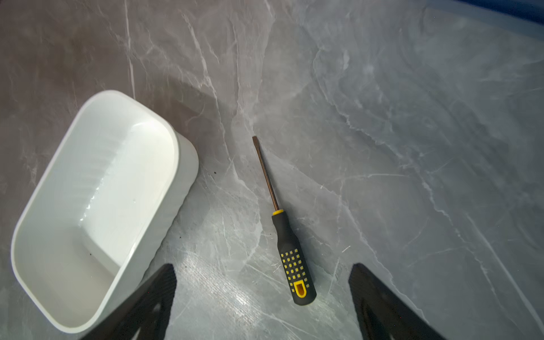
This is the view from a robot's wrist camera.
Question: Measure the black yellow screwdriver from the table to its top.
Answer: It stands 28mm high.

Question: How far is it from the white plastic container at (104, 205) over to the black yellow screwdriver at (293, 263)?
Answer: About 297mm.

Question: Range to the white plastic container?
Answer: 293mm from the camera.

